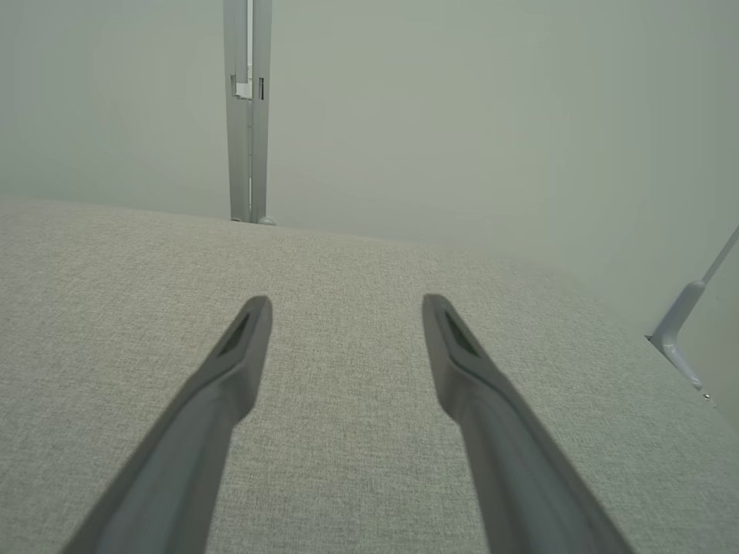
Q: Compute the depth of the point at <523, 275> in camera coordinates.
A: 18.0 inches
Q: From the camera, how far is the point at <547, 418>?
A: 10.4 inches
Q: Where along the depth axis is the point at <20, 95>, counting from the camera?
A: 23.9 inches
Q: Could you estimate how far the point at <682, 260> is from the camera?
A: 33.7 inches
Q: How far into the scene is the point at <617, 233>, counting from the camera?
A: 32.2 inches
